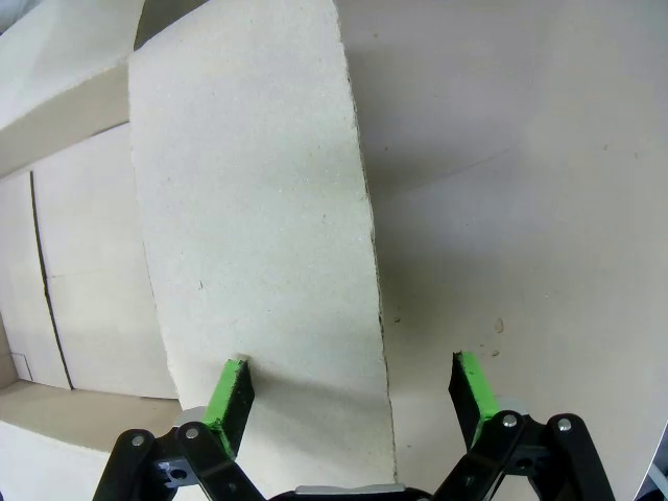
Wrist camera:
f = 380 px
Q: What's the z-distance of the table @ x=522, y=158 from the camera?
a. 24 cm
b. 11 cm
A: a
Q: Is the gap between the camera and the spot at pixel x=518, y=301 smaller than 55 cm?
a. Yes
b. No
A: a
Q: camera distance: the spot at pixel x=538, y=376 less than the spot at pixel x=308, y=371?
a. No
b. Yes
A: a
